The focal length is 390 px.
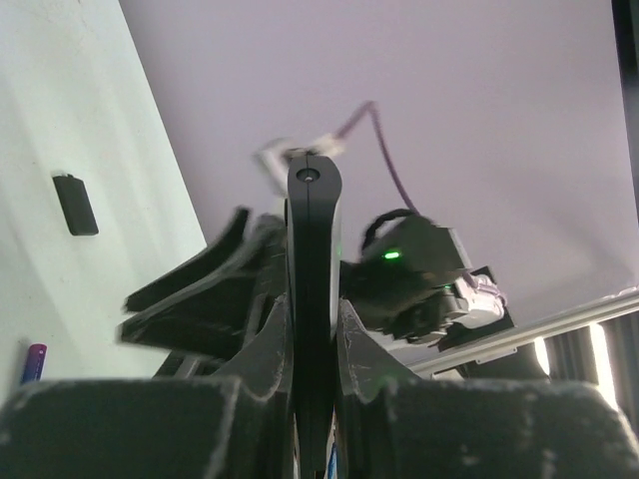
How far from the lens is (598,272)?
91.9 centimetres

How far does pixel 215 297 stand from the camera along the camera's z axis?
26.3 cm

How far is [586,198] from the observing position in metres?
0.872

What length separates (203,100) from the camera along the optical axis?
0.772 meters

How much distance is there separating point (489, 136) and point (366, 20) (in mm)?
345

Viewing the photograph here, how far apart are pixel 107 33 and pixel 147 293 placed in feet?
1.610

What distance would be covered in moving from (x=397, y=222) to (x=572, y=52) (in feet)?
2.600

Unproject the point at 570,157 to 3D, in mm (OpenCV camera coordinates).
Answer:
(542, -188, 846)

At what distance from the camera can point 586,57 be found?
80.7cm

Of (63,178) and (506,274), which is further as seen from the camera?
(506,274)

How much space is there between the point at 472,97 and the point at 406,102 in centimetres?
13.9

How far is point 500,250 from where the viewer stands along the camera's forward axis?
0.879m

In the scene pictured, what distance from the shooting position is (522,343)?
90.3cm

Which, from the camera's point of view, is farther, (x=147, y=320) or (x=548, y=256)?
(x=548, y=256)

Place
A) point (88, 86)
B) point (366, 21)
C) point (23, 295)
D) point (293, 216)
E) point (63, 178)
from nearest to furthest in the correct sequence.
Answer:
point (293, 216)
point (23, 295)
point (63, 178)
point (88, 86)
point (366, 21)

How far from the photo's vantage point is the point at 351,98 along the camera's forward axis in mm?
786

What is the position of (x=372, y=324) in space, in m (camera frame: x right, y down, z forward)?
(0.043, 0.071, 0.338)

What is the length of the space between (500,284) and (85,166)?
84.2 centimetres

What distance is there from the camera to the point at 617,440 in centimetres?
3.5

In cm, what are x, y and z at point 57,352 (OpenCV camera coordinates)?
(-20.3, 8.4, 29.5)

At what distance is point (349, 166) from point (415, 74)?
0.740 feet

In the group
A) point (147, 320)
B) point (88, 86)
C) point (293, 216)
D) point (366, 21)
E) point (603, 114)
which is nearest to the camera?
point (293, 216)

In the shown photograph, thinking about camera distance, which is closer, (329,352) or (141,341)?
(329,352)
